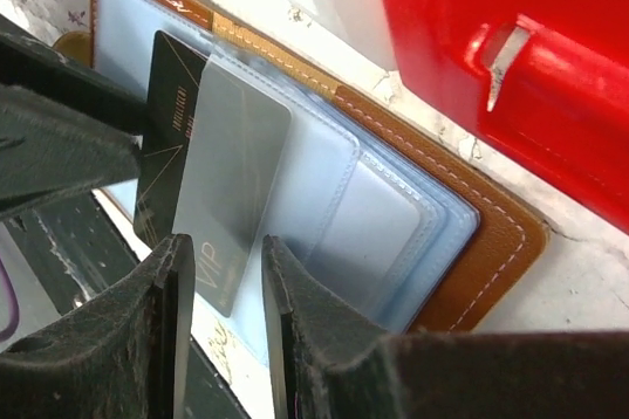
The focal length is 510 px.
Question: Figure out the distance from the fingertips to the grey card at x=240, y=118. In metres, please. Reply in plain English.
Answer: The gap from the gripper tips to the grey card at x=240, y=118 is around 0.037 m.

